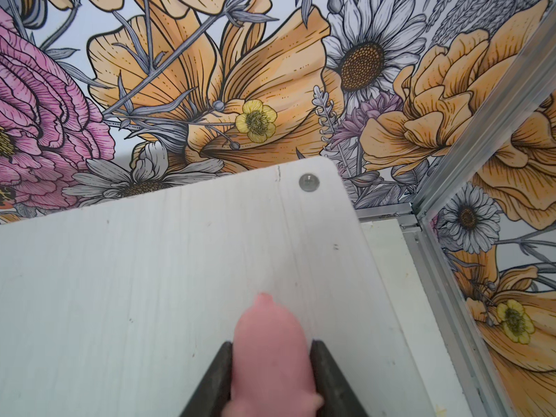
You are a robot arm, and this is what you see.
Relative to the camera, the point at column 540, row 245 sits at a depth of 325 millimeters.
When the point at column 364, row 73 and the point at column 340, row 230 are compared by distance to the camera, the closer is the point at column 340, row 230.
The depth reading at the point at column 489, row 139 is 371 millimeters.
